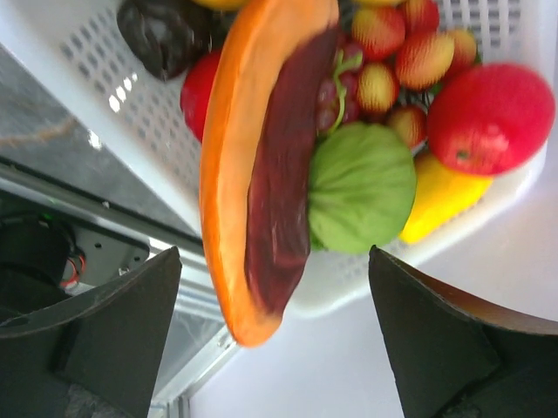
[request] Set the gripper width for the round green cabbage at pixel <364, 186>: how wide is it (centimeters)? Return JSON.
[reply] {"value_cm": 7.3}
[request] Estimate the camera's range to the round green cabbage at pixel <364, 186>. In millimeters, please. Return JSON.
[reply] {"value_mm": 224}
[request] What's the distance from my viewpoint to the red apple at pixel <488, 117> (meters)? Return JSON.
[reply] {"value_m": 0.220}
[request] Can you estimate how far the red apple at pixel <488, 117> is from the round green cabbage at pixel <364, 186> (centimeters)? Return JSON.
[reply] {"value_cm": 9.3}
